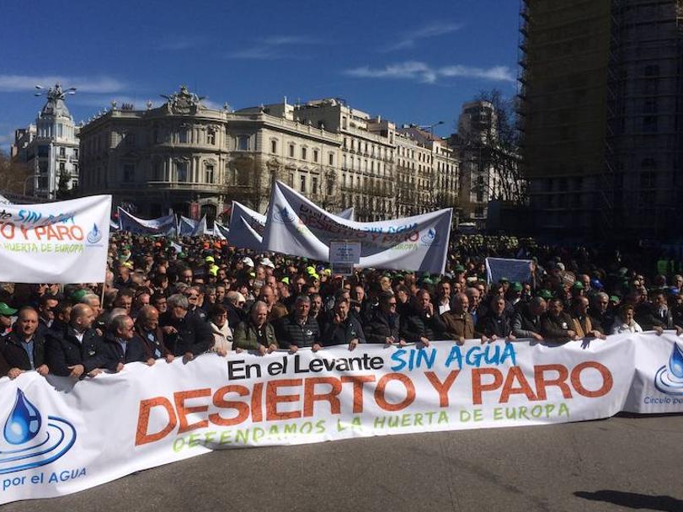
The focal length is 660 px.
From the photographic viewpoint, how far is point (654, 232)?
3660cm

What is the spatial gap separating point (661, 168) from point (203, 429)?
36.9m

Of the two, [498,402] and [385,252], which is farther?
[385,252]

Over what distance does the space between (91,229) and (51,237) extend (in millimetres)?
489

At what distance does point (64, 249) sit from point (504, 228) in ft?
141

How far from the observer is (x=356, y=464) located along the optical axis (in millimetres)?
5557

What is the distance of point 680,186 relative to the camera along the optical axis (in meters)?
36.7

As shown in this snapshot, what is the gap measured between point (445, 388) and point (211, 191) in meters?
68.2

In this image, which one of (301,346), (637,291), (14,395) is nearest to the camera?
(14,395)

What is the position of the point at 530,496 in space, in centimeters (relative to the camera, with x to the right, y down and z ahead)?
(141, 179, 501)

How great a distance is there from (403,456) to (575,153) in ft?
126

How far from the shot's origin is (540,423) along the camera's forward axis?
22.4 ft

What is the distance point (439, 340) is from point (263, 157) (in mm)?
70083

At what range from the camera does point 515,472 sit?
550 centimetres

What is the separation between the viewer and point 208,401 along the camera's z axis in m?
5.68

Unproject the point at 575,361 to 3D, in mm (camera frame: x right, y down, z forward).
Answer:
(2422, 1095, 6996)

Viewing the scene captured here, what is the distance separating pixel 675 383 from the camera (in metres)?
7.30

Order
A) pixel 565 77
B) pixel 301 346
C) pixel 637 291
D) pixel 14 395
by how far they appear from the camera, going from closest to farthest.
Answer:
pixel 14 395 < pixel 301 346 < pixel 637 291 < pixel 565 77

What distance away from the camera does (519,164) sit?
4929 centimetres

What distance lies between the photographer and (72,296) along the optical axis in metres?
6.62

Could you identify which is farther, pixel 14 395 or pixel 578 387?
pixel 578 387

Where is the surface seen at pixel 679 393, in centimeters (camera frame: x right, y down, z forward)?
(363, 148, 731)

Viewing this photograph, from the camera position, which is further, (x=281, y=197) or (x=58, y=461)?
(x=281, y=197)
